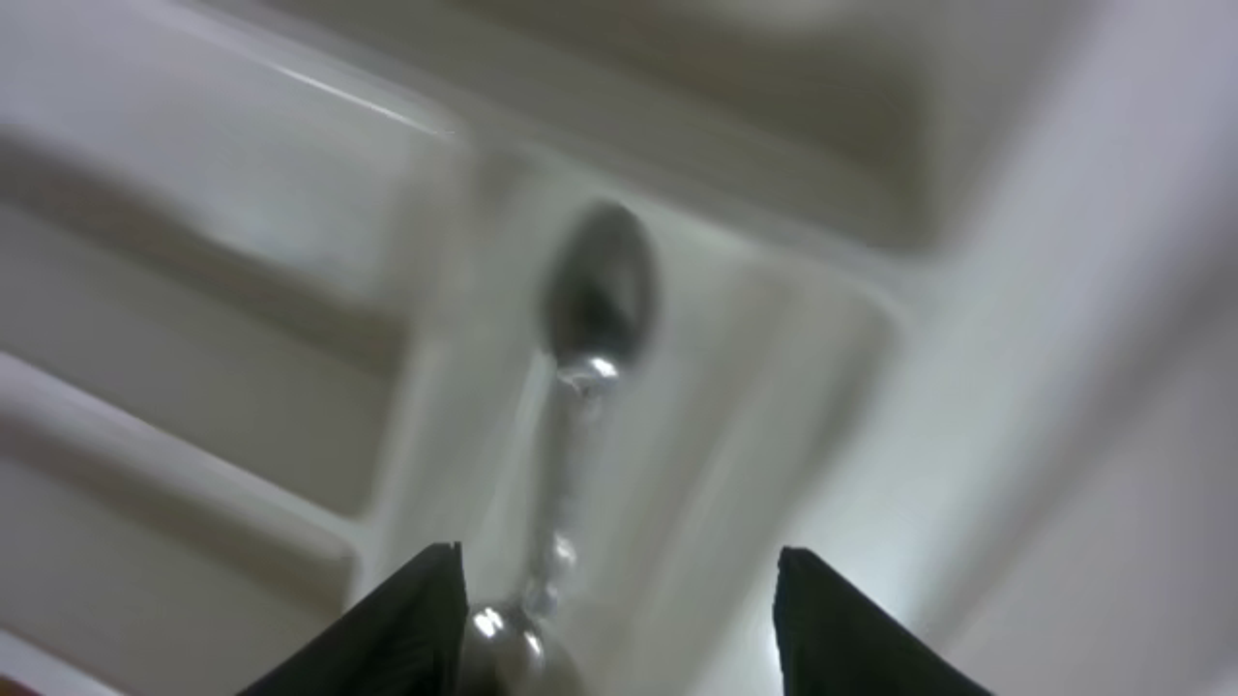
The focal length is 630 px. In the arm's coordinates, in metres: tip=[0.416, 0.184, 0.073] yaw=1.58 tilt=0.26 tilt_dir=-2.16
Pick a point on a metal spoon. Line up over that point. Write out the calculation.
Metal spoon: pixel (600, 290)
Going straight down, the gripper lands at: (678, 395)
Error right in the image ≈ -0.021 m
Error up in the image ≈ 0.028 m
Image right, in the arm's axes = (cos(yaw), sin(yaw)) = (cos(1.58), sin(1.58)) = (-0.009, 1.000)
Image up, in the arm's axes = (-sin(yaw), cos(yaw)) = (-1.000, -0.009)
Move = error right × image right + error up × image up = -0.021 × (-0.009, 1.000) + 0.028 × (-1.000, -0.009) = (-0.028, -0.021) m
New position = tip + move = (0.416, 0.184) + (-0.028, -0.021) = (0.388, 0.163) m
Length of the move = √((-0.028)² + (-0.021)²) = 0.035 m
Lined up to begin with (within 0.02 m)? 0.035 ≥ 0.02, so no
